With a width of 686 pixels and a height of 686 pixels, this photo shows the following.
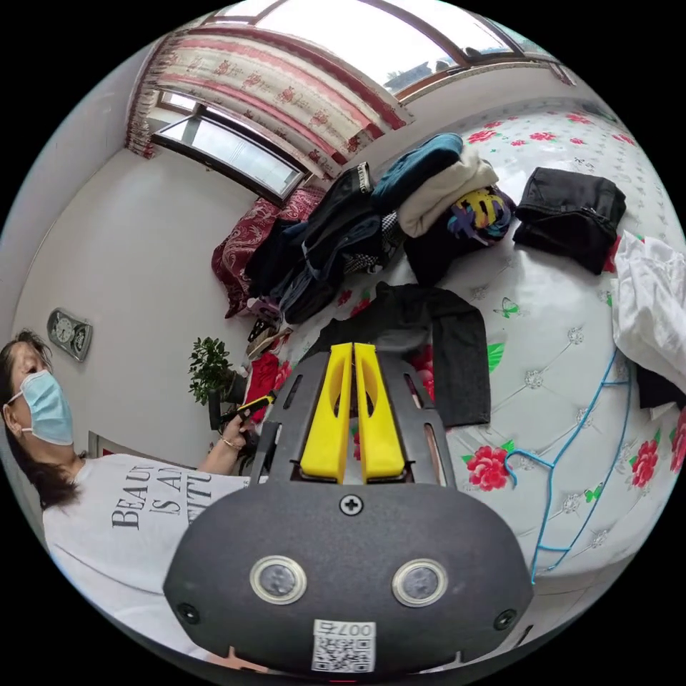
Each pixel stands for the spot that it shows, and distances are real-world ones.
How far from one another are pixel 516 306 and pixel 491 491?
341 mm

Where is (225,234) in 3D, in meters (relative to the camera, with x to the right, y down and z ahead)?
(-1.046, -1.001, 1.408)

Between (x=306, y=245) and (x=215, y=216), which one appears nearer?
(x=306, y=245)

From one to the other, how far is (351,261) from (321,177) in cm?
122.6

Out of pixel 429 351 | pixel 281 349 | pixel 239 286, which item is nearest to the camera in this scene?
pixel 429 351

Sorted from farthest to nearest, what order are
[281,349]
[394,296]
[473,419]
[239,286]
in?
[239,286] > [281,349] > [394,296] > [473,419]

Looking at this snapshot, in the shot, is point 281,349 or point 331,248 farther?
point 281,349

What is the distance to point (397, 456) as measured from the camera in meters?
0.061

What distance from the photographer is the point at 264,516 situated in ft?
0.133

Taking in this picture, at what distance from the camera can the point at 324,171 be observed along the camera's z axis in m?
1.187

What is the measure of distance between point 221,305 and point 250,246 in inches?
21.16

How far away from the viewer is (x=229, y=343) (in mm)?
1437

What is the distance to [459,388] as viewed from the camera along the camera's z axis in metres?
0.342

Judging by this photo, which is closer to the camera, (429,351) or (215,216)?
(429,351)

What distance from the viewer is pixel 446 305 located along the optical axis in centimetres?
42.6

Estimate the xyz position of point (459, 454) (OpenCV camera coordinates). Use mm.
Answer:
(201, 184, 294)

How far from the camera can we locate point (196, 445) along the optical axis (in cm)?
120.1

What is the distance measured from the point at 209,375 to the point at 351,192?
3.747 ft

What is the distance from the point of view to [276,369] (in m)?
1.006

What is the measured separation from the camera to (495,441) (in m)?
0.258

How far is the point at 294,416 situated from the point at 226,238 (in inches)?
70.38

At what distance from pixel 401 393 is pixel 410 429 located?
0.018 meters

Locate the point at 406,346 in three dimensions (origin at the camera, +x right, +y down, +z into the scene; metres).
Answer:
(0.144, -0.008, 0.461)
